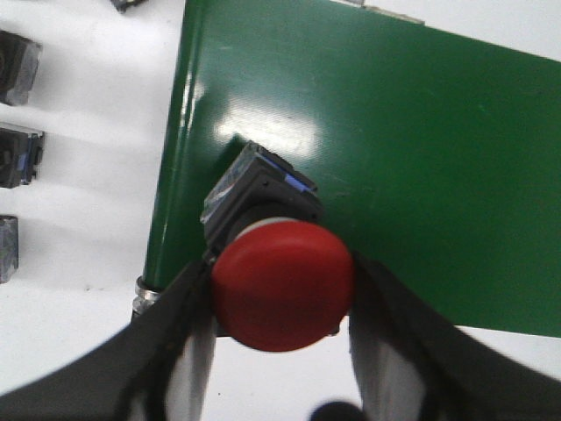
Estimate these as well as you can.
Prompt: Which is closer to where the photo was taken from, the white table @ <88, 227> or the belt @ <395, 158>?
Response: The belt.

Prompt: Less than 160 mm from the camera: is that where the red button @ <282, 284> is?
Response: Yes.

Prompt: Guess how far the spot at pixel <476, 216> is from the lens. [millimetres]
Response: About 230 mm.

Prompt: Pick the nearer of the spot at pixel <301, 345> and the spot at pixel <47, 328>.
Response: The spot at pixel <301, 345>.

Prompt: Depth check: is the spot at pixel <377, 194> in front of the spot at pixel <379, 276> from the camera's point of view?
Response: No.

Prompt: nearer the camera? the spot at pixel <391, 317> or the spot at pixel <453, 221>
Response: The spot at pixel <391, 317>.

